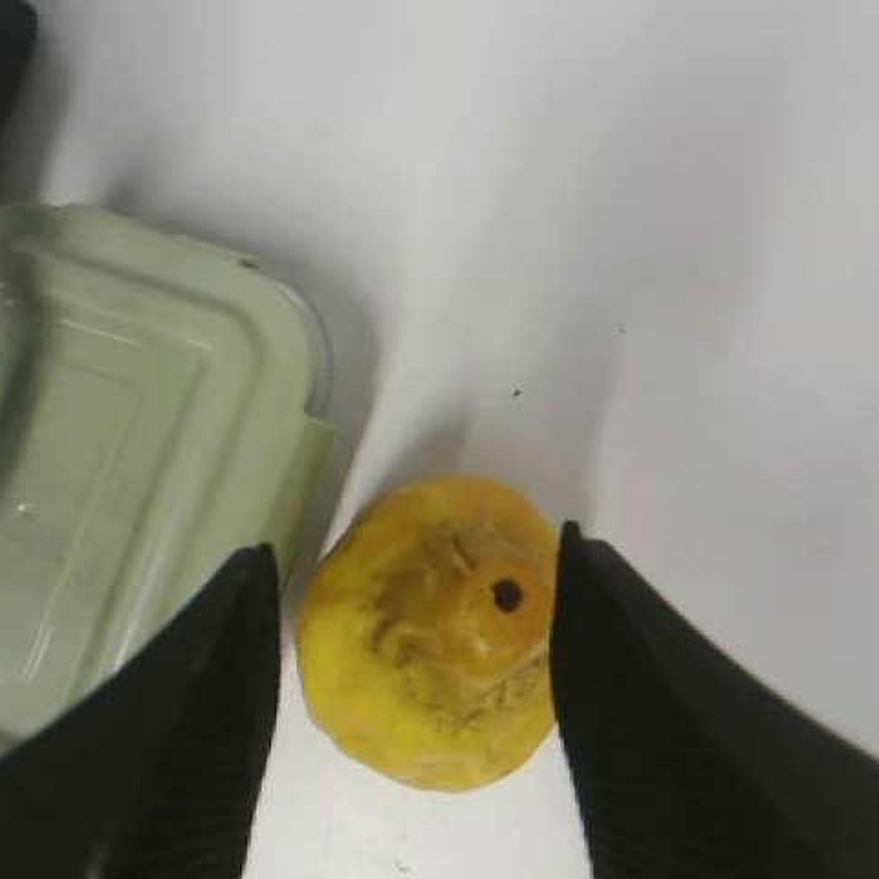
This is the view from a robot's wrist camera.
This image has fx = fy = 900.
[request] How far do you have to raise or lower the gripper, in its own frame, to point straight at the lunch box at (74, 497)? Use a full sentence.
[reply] For the arm to point straight at the lunch box at (74, 497), its up/down shift in the gripper frame is 3.1 cm down.
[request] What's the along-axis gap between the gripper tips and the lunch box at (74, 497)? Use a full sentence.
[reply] The along-axis distance from the fingertips to the lunch box at (74, 497) works out to 8.3 cm.
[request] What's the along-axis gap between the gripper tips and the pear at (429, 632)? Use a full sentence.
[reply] The along-axis distance from the fingertips to the pear at (429, 632) works out to 4.3 cm.
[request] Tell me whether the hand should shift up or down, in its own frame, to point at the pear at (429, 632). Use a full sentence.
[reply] For pointing at the pear at (429, 632), the required vertical shift in the gripper's frame is down.
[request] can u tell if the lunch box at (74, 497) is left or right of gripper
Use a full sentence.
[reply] Relative to my fingers, the lunch box at (74, 497) is on my left.
